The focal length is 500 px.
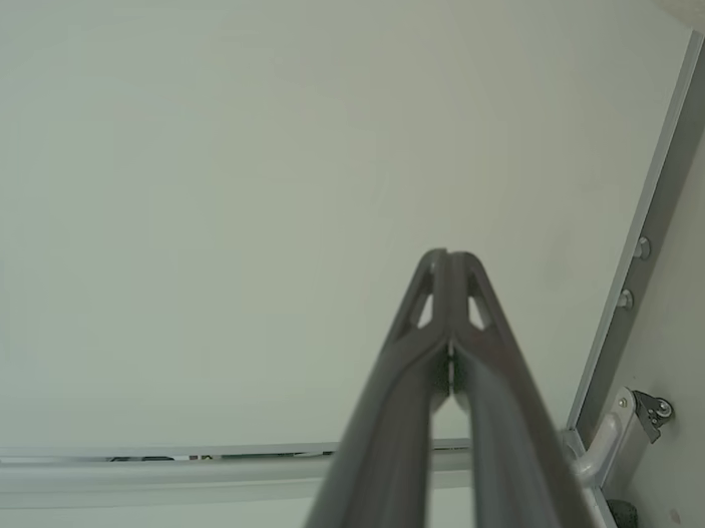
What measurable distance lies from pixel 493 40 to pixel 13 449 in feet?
3.375

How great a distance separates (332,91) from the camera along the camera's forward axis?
61.2 centimetres

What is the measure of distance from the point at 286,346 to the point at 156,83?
0.430 m

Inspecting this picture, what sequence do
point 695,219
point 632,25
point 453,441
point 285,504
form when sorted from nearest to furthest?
point 632,25, point 695,219, point 285,504, point 453,441

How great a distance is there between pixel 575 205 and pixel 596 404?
45.9cm

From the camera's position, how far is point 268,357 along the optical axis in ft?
2.759

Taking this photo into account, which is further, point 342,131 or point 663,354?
point 663,354

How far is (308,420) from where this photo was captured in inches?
36.28

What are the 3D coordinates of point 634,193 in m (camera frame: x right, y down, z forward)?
(0.413, -0.101, 0.664)

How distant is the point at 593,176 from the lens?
2.145 feet

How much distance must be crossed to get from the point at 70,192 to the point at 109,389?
352mm

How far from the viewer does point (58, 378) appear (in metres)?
0.865

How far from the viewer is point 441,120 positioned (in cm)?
62.4

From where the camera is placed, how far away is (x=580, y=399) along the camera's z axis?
89.0cm

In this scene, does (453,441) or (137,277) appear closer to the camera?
(137,277)

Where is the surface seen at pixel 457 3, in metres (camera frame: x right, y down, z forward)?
(0.122, -0.308, 0.546)

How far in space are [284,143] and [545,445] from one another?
0.626m

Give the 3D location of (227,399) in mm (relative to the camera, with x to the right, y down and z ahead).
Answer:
(-207, 227, 892)

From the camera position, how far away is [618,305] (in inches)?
31.50

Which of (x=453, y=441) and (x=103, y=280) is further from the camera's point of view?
(x=453, y=441)

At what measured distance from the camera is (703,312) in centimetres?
63.6

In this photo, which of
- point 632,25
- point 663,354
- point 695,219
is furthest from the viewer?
point 663,354

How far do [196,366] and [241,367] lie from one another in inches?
2.75
